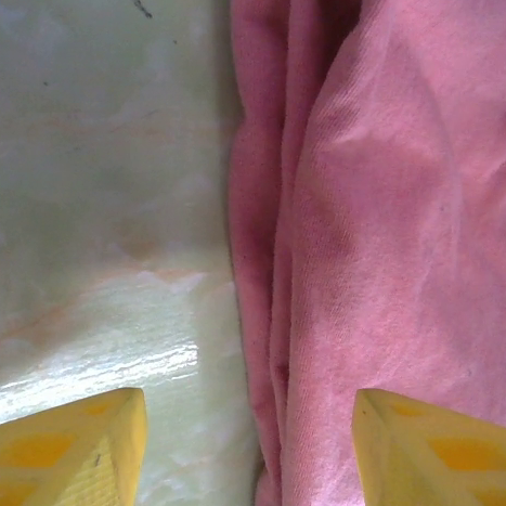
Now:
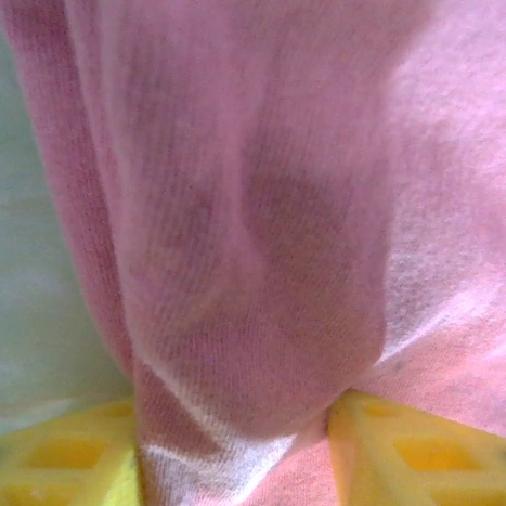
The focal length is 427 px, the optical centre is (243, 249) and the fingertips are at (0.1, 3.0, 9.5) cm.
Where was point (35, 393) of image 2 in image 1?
[186, 266]
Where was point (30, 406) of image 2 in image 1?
[182, 275]
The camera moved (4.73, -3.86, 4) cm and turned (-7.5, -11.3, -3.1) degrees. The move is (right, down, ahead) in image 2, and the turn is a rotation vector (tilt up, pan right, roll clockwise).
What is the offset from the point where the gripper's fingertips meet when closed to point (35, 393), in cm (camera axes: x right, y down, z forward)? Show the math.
Match in image 1: (186, 266)
Lens distortion: small
Corrected for the turn = (186, 266) rotated by (7.5, 11.3, 3.1) degrees = (271, 209)
Shift in x = 271 - 35 = 236 px
Pixels from centre = 271 - 243 = 28 px
Depth = (focal length * move right - pixels from centre * move ahead) / shift = (427 * 4.73 - 28 * 4) / 236 = (2019.71 - 112) / 236 = 1907.71 / 236 = 8.1 cm
Right of the camera = (x - centre x) * depth / focal length = (35 - 243) * 8.1 / 427 = -3.9 cm
Down from the camera = (y - centre y) * depth / focal length = (393 - 249) * 8.1 / 427 = 2.7 cm
From the fingertips = (right, down, depth) - fingertips = (-3.9, 2.7, 8.1) - (0.1, 3.0, 9.5) = (-4.0, -0.3, -1.4) cm
Between the fingers? maybe
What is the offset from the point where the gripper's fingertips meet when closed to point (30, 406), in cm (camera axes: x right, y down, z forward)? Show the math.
Match in image 1: (182, 275)
Lens distortion: small
Corrected for the turn = (182, 275) rotated by (7.5, 11.3, 3.1) degrees = (267, 218)
Shift in x = 267 - 30 = 237 px
Pixels from centre = 267 - 243 = 24 px
Depth = (focal length * move right - pixels from centre * move ahead) / shift = (427 * 4.73 - 24 * 4) / 237 = (2019.71 - 96) / 237 = 1923.71 / 237 = 8.1 cm
Right of the camera = (x - centre x) * depth / focal length = (30 - 243) * 8.1 / 427 = -4.0 cm
Down from the camera = (y - centre y) * depth / focal length = (406 - 249) * 8.1 / 427 = 3.0 cm
From the fingertips = (right, down, depth) - fingertips = (-4.0, 3.0, 8.1) - (0.1, 3.0, 9.5) = (-4.1, 0.0, -1.4) cm
Between the fingers? maybe
